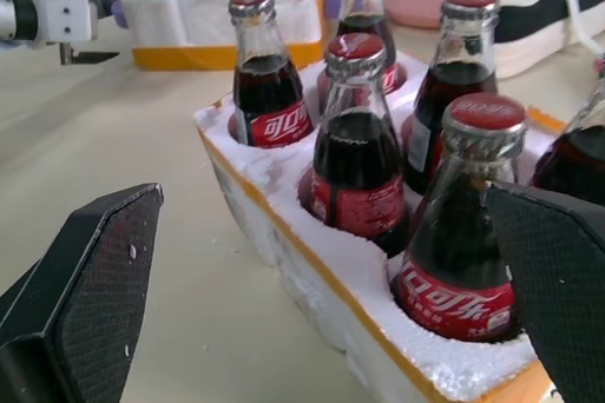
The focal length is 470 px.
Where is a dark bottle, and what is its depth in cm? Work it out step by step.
Pixel: (356, 196)
Endpoints: (315, 153), (396, 141)
Size in pixels = √((396 − 315)² + (153 − 141)²) = 82 px
Real size ≈ 4.2 cm
Depth = focal length × real size ÷ size in pixels = 470 × 4.2 ÷ 82 = 24.1 cm
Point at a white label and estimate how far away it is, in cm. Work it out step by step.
Pixel: (421, 136)
Endpoints: (415, 168), (422, 124)
Size in pixels = √((422 − 415)² + (168 − 124)²) = 45 px
Real size ≈ 2.8 cm
Depth = focal length × real size ÷ size in pixels = 470 × 2.8 ÷ 45 = 29.2 cm
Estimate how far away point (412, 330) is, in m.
0.19
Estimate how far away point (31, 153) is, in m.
0.51
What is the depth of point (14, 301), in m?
0.06
